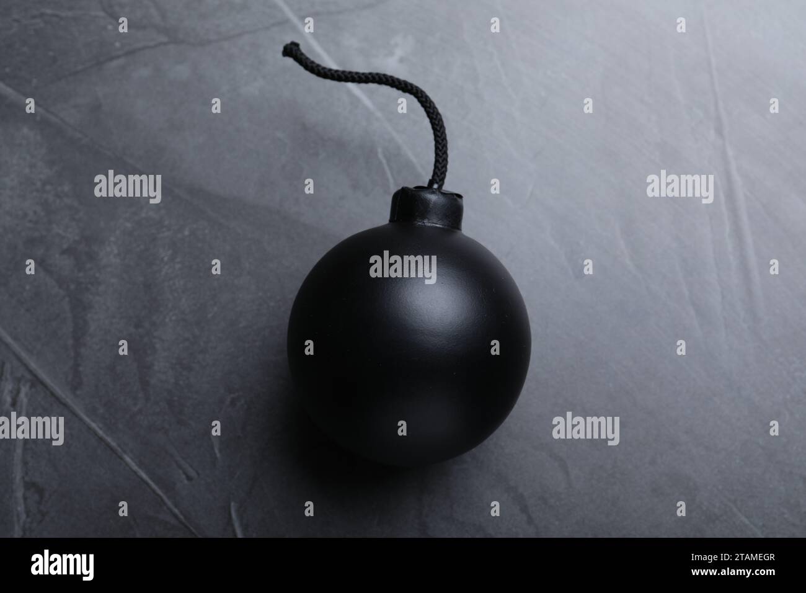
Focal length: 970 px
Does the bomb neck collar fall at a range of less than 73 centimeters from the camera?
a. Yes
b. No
a
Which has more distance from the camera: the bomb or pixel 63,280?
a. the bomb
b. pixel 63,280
b
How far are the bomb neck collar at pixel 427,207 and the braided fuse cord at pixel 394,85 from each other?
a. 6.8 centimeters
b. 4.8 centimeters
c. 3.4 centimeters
b
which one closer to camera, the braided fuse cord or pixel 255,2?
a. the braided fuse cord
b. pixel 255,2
a
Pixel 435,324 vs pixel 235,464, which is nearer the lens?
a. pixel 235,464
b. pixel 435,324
b
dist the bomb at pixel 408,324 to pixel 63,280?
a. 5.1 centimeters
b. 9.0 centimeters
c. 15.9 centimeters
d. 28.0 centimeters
c
